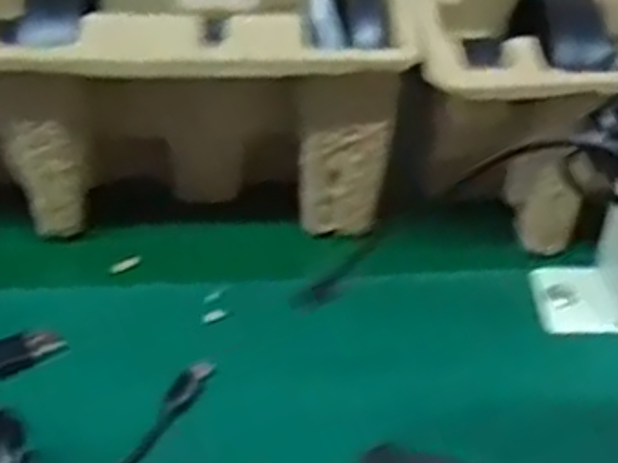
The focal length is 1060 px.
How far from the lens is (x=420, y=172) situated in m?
0.53

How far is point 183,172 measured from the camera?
0.51 metres

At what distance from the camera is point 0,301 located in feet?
1.55

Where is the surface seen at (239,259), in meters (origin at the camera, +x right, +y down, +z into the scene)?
(-0.032, 0.013, 0.494)

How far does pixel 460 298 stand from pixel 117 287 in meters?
0.16

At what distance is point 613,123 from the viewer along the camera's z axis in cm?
29.2

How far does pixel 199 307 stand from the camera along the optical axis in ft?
1.54

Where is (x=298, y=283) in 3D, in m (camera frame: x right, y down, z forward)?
(-0.005, 0.024, 0.484)

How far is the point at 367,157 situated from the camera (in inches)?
18.83

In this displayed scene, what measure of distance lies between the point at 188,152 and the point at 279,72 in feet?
0.26

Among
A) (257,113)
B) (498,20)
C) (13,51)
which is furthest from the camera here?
(498,20)

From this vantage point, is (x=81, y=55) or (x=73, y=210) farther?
(x=73, y=210)

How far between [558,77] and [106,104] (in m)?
0.19

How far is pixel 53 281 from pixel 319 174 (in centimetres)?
13.1

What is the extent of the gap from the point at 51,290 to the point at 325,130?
142mm

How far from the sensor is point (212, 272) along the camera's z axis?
19.11 inches

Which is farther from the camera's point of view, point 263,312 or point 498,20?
point 498,20

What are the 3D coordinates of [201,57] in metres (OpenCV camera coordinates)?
(-0.043, -0.070, 0.432)

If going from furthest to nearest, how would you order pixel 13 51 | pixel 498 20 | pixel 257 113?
pixel 498 20, pixel 257 113, pixel 13 51

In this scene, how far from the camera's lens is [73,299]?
0.47 metres

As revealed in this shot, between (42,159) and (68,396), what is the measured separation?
110 mm

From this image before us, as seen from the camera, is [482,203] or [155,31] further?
[482,203]

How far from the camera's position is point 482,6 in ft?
1.74
